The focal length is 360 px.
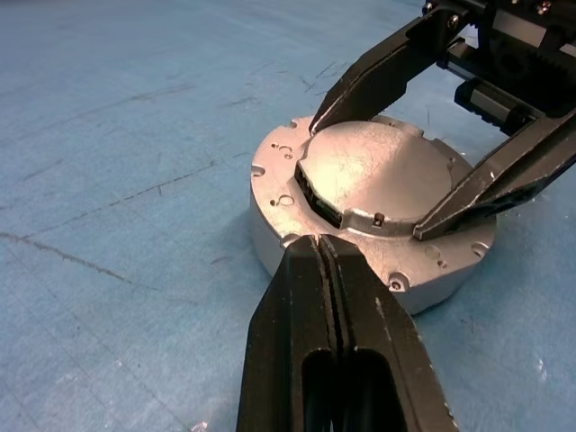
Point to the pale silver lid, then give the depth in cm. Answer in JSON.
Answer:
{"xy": [373, 176], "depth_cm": 12.8}

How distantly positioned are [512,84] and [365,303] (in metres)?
0.127

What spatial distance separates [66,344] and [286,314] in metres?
0.092

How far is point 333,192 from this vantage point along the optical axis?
0.122 meters

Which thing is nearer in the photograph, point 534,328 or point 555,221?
point 534,328

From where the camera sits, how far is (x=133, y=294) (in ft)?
0.433

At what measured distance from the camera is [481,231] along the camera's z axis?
0.127 m

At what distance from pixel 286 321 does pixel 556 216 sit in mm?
199

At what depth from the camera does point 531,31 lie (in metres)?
0.124

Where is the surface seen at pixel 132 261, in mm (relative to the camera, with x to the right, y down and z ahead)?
(-62, 16, 143)

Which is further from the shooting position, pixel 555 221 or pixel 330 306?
pixel 555 221

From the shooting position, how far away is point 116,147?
0.644 ft

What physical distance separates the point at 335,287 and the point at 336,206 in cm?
4.9

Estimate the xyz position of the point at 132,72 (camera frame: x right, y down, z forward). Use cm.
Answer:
(-11.6, -11.1, 26.3)

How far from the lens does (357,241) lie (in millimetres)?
118

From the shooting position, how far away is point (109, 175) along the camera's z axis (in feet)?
0.588

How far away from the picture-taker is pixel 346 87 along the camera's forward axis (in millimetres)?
142

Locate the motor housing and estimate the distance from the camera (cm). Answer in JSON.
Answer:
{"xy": [278, 238], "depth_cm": 11.9}

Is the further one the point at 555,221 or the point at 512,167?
the point at 555,221
